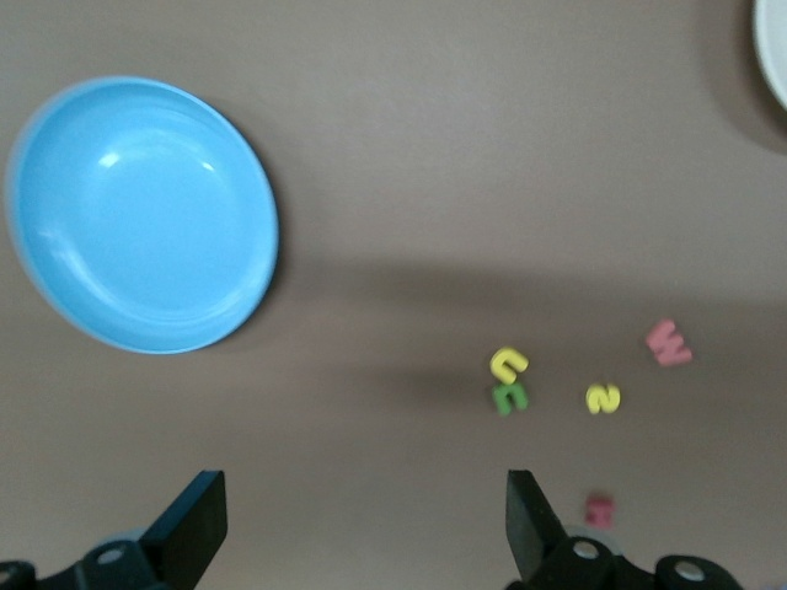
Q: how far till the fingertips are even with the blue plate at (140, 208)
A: That'd be 20.3 centimeters.
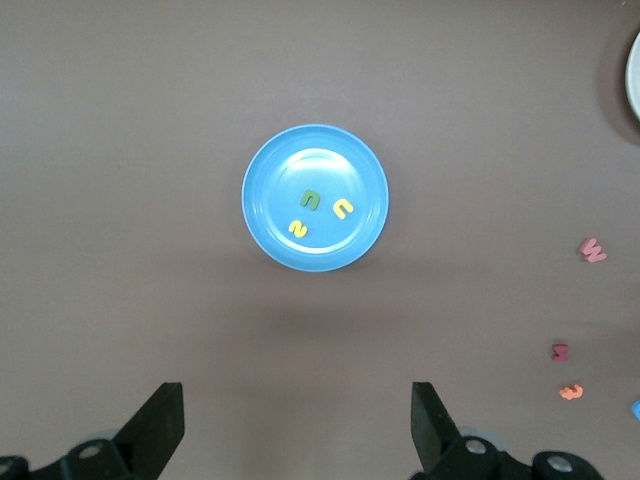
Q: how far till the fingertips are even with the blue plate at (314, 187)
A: That'd be 38.2 centimeters.
